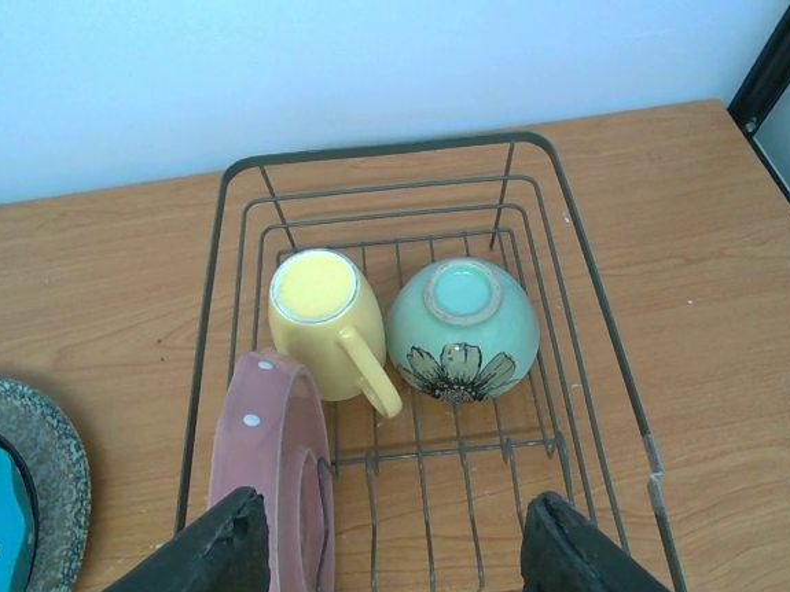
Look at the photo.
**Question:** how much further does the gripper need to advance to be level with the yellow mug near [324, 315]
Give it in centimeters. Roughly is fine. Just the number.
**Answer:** 23

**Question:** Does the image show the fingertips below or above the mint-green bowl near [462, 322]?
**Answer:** Below

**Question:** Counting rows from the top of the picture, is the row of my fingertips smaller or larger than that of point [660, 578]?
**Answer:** Smaller

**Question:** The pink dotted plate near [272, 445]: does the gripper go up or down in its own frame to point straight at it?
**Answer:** down

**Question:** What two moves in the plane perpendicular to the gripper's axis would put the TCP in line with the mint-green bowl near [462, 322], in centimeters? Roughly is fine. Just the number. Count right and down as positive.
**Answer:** 4, 9

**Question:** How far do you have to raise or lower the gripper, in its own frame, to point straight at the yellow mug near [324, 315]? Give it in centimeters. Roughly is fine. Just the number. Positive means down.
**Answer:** 7

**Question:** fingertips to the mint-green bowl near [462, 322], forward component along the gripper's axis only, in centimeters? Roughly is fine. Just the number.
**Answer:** 26

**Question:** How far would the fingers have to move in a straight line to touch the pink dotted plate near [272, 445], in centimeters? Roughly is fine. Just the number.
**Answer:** 14

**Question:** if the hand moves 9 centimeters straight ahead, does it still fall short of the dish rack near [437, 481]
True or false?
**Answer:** True

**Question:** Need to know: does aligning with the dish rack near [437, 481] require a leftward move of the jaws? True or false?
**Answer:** False

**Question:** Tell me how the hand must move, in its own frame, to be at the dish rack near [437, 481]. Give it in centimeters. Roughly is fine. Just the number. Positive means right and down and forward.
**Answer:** 3, 21, 23

